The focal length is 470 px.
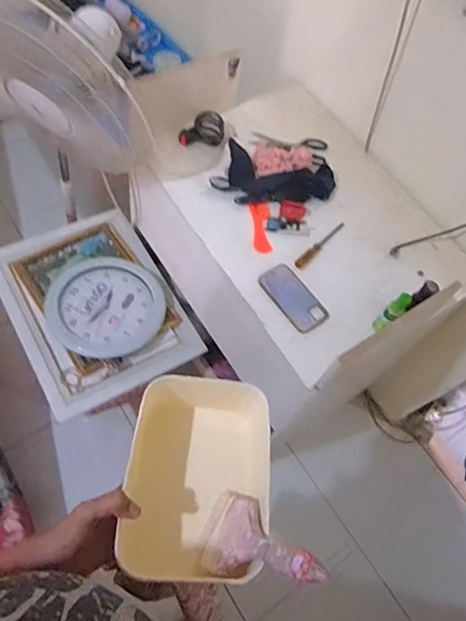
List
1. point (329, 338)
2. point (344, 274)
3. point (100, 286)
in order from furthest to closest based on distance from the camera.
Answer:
point (100, 286)
point (344, 274)
point (329, 338)

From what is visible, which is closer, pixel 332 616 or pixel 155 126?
pixel 155 126

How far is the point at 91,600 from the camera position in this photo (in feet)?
1.018

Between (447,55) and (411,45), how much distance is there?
0.089 m

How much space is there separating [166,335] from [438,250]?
697 mm

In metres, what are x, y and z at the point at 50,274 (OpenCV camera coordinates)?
(-0.490, -0.095, 1.258)

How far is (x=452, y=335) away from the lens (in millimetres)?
1263

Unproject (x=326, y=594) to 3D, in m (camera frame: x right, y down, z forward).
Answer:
(0.281, 0.852, 1.408)

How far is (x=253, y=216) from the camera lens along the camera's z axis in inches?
40.85

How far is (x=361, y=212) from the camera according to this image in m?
1.093

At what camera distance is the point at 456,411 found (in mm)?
1703

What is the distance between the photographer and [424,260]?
1.060 metres

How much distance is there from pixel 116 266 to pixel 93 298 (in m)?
0.120

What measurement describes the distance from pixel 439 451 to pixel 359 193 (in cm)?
110.6

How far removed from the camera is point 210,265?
1203mm

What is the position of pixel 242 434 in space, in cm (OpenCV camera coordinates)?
(1.1, 14.2, 53.7)

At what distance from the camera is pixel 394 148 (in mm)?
1132

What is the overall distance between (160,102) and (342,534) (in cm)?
131.3

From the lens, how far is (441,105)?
100.0 centimetres

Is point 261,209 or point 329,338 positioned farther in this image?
point 261,209

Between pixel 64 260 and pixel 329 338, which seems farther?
pixel 64 260

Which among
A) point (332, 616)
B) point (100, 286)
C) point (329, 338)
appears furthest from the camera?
point (332, 616)

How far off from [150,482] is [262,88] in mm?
1244
